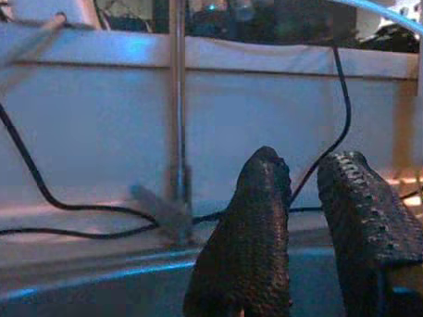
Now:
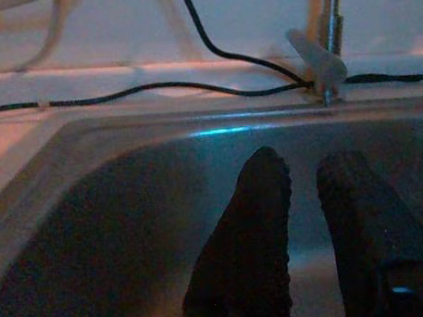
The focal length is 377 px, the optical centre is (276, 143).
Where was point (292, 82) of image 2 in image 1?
[146, 223]
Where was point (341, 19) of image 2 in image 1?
[189, 168]
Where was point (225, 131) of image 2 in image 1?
[62, 286]
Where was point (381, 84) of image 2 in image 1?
hidden
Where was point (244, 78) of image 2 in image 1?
[95, 222]
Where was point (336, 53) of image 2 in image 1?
[186, 198]
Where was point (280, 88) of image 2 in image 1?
[134, 231]
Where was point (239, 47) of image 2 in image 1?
[95, 193]
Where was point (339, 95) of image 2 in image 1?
[193, 237]
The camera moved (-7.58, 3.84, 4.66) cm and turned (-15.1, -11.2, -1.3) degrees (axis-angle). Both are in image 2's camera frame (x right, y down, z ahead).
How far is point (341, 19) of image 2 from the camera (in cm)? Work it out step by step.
Match in image 1: (189, 168)
Lens distortion: small
Corrected for the turn = (189, 168) rotated by (15.1, 11.2, 1.3) degrees = (264, 67)
Disparity in x = 264 - 341 = -77 px
Pixels from centre = 264 - 276 = -12 px
Depth = (focal length · move right - pixels from centre · move ahead) / disparity = (377 · (-7.58) - (-12) · 4.66) / (-77) = (-2857.66 - (-55.92)) / (-77) = -2801.74 / (-77) = 36.4 cm
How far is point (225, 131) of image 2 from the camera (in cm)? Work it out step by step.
Match in image 1: (62, 286)
Lens distortion: small
Corrected for the turn = (62, 286) rotated by (15.1, 11.2, 1.3) degrees = (158, 170)
Disparity in x = 158 - 225 = -67 px
Pixels from centre = 158 - 276 = -118 px
Depth = (focal length · move right - pixels from centre · move ahead) / disparity = (377 · (-7.58) - (-118) · 4.66) / (-67) = (-2857.66 - (-549.88)) / (-67) = -2307.78 / (-67) = 34.4 cm
